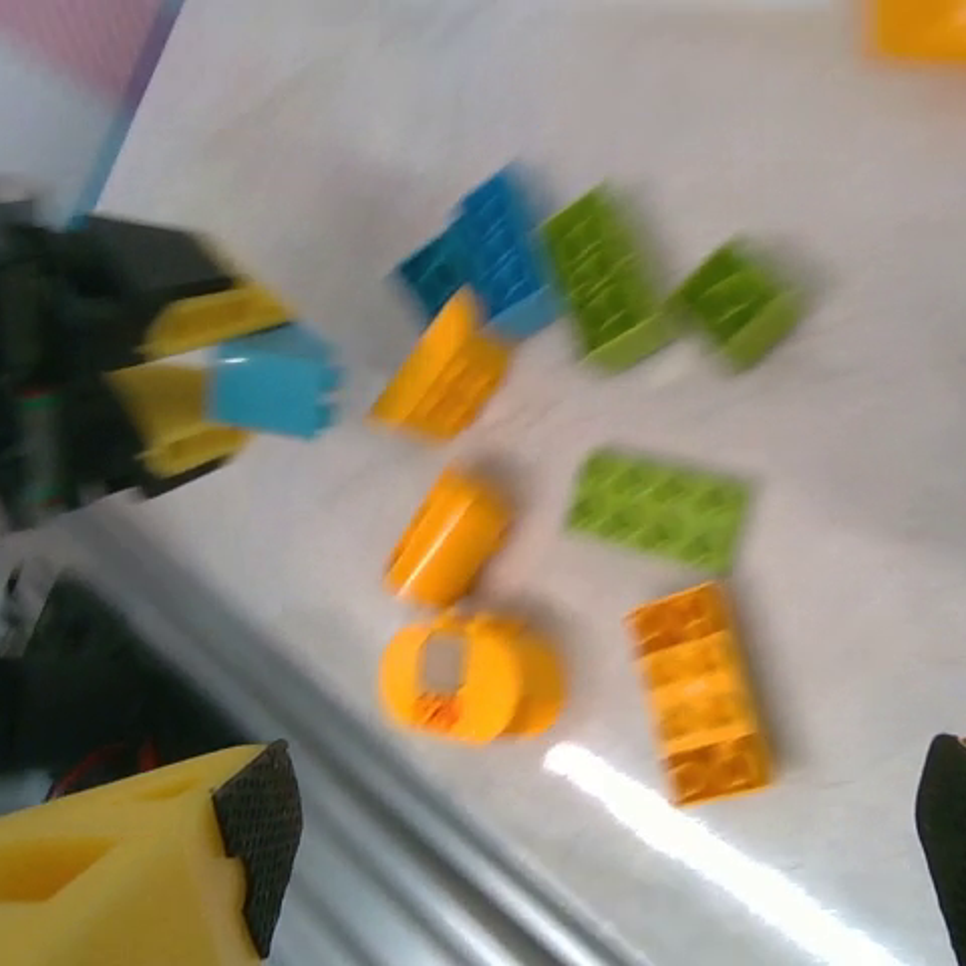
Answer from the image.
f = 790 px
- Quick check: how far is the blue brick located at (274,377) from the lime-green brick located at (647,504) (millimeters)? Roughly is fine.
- 138 mm
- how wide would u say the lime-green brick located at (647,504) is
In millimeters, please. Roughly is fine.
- 31 mm
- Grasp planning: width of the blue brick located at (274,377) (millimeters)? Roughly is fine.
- 42 mm
